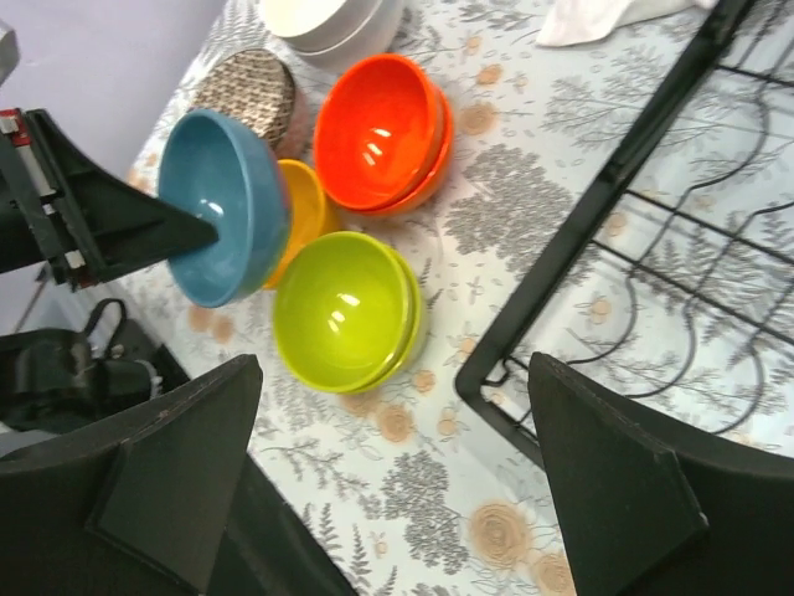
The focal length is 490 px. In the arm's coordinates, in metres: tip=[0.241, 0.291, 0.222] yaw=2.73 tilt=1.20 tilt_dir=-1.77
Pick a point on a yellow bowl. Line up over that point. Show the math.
Yellow bowl: at (315, 217)
Spot straight below the gripper: (541, 406)
Error right in the image ≈ -0.164 m
Error up in the image ≈ 0.155 m
Image right, in the arm's axes = (cos(yaw), sin(yaw)) = (cos(2.73), sin(2.73)) = (-0.916, 0.400)
Image up, in the arm's axes = (-sin(yaw), cos(yaw)) = (-0.400, -0.916)
Move = error right · image right + error up · image up = -0.164 · (-0.916, 0.400) + 0.155 · (-0.400, -0.916) = (0.088, -0.208) m
Target = tip + move = (0.241, 0.291) + (0.088, -0.208) = (0.329, 0.083) m
Distance to move = √(0.088² + (-0.208)²) = 0.226 m
Lined up before the move (within 0.02 m)? 0.226 ≥ 0.02, so no
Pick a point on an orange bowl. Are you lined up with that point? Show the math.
Orange bowl: at (381, 114)
Spot straight below the gripper: (541, 406)
Error right in the image ≈ -0.094 m
Error up in the image ≈ 0.222 m
Image right, in the arm's axes = (cos(yaw), sin(yaw)) = (cos(2.73), sin(2.73)) = (-0.916, 0.400)
Image up, in the arm's axes = (-sin(yaw), cos(yaw)) = (-0.400, -0.916)
Move = error right · image right + error up · image up = -0.094 · (-0.916, 0.400) + 0.222 · (-0.400, -0.916) = (-0.003, -0.241) m
Target = tip + move = (0.241, 0.291) + (-0.003, -0.241) = (0.238, 0.050) m
Distance to move = √((-0.003)² + (-0.241)²) = 0.241 m
Lined up (within 0.02 m)? 0.241 ≥ 0.02, so no
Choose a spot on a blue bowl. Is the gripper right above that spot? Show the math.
Blue bowl: at (218, 170)
Spot straight below the gripper: (541, 406)
Error right in the image ≈ -0.174 m
Error up in the image ≈ 0.153 m
Image right, in the arm's axes = (cos(yaw), sin(yaw)) = (cos(2.73), sin(2.73)) = (-0.916, 0.400)
Image up, in the arm's axes = (-sin(yaw), cos(yaw)) = (-0.400, -0.916)
Move = error right · image right + error up · image up = -0.174 · (-0.916, 0.400) + 0.153 · (-0.400, -0.916) = (0.098, -0.210) m
Target = tip + move = (0.241, 0.291) + (0.098, -0.210) = (0.339, 0.081) m
Distance to move = √(0.098² + (-0.210)²) = 0.232 m
Lined up (within 0.02 m)? 0.232 ≥ 0.02, so no
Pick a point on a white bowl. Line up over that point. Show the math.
White bowl: at (313, 25)
Spot straight below the gripper: (541, 406)
Error right in the image ≈ -0.130 m
Error up in the image ≈ 0.289 m
Image right, in the arm's axes = (cos(yaw), sin(yaw)) = (cos(2.73), sin(2.73)) = (-0.916, 0.400)
Image up, in the arm's axes = (-sin(yaw), cos(yaw)) = (-0.400, -0.916)
Move = error right · image right + error up · image up = -0.130 · (-0.916, 0.400) + 0.289 · (-0.400, -0.916) = (0.003, -0.317) m
Target = tip + move = (0.241, 0.291) + (0.003, -0.317) = (0.244, -0.026) m
Distance to move = √(0.003² + (-0.317)²) = 0.317 m
Lined up before the move (within 0.02 m)? 0.317 ≥ 0.02, so no
